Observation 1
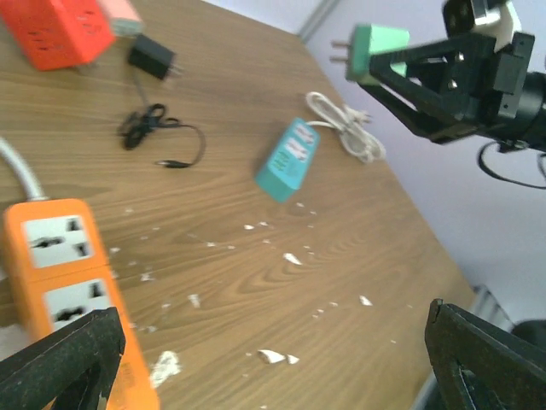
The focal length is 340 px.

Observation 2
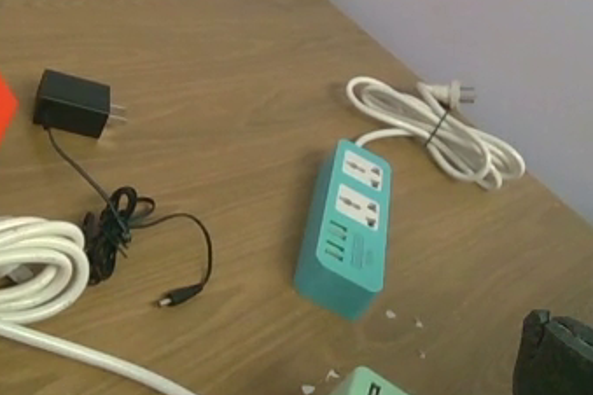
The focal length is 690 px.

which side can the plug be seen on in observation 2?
Left.
